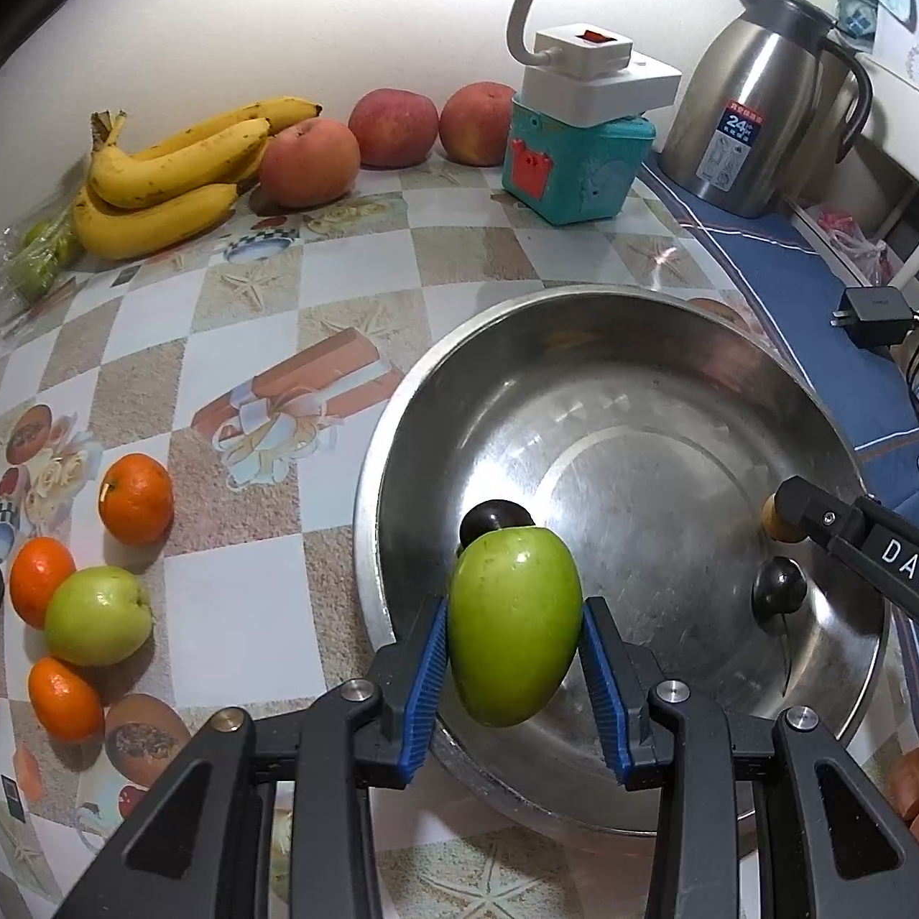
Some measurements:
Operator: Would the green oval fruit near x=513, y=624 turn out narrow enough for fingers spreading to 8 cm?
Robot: yes
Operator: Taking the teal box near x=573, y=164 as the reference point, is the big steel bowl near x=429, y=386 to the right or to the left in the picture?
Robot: left
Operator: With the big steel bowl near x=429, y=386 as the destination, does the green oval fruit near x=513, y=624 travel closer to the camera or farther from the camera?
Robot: farther
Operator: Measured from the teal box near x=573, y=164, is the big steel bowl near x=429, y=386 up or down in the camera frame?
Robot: down
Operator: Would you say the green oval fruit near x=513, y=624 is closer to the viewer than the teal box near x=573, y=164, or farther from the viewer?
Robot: closer
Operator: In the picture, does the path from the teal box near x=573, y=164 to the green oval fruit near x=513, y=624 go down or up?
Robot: down
